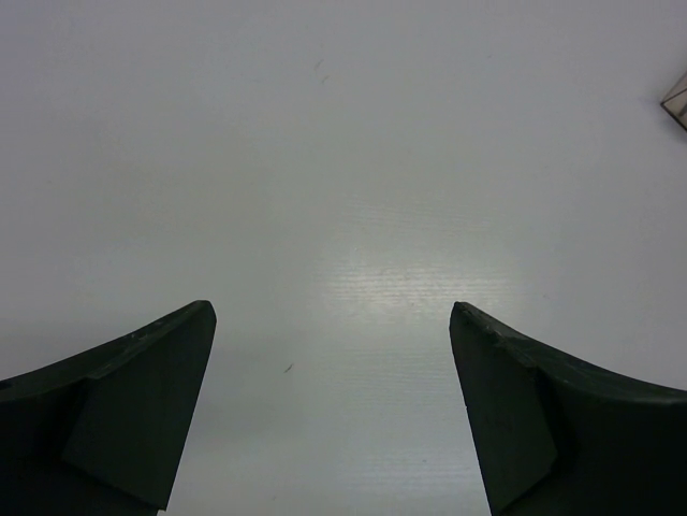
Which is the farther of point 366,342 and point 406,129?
point 406,129

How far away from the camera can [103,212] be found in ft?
1.131

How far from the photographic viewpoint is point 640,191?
44.2 cm

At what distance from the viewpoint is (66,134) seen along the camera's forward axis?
1.140 feet

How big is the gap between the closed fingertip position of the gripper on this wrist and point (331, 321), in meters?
0.220

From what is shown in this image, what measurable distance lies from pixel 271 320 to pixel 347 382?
0.084 meters

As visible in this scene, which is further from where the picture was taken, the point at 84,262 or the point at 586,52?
the point at 586,52

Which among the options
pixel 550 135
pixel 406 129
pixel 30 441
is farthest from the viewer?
pixel 550 135

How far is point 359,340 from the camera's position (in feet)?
1.210

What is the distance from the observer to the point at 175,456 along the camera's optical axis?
0.118 meters

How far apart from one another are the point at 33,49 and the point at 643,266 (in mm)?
608

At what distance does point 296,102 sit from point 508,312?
0.916 ft

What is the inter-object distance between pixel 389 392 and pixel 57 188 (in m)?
0.327

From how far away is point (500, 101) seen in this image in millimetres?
426

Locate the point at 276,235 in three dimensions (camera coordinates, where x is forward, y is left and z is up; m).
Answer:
(0.368, 0.061, 0.024)

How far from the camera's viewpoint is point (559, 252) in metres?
0.415

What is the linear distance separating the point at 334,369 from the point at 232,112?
24.5cm

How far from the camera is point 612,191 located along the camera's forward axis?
1.430 ft

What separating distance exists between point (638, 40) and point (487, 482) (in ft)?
1.828

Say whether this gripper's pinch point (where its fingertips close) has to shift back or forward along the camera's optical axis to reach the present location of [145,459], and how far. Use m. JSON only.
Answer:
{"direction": "back", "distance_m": 0.050}

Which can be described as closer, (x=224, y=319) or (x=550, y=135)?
(x=224, y=319)

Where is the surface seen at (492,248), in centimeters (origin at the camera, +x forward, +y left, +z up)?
(40.2, -14.0, 1.4)

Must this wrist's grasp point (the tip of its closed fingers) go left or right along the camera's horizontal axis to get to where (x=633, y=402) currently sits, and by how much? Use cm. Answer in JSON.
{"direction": "right", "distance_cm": 4.5}

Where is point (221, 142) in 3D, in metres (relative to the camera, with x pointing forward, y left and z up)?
(0.370, 0.110, 0.107)

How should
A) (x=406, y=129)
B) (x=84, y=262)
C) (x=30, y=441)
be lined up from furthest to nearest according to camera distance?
(x=406, y=129) > (x=84, y=262) > (x=30, y=441)

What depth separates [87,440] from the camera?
0.253 feet

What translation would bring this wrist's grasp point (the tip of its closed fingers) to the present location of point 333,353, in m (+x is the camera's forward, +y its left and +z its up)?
(0.214, 0.005, -0.061)
